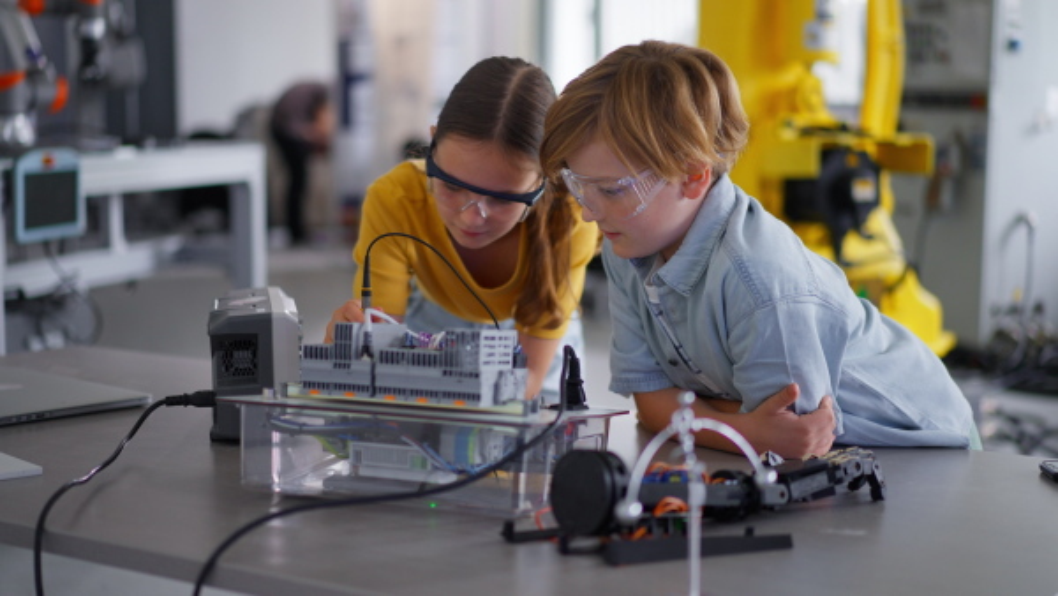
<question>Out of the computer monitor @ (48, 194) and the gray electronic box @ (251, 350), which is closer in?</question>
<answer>In the depth comparison of the computer monitor @ (48, 194) and the gray electronic box @ (251, 350), the closer one is the gray electronic box.</answer>
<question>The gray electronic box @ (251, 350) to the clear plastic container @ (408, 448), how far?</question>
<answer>Measured point to point, the gray electronic box @ (251, 350) and the clear plastic container @ (408, 448) are 0.36 m apart.</answer>
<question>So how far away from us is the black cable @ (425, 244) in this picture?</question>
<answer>The camera is separated from the black cable @ (425, 244) by 2.23 m.</answer>
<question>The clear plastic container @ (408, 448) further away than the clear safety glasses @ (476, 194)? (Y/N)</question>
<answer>N</answer>
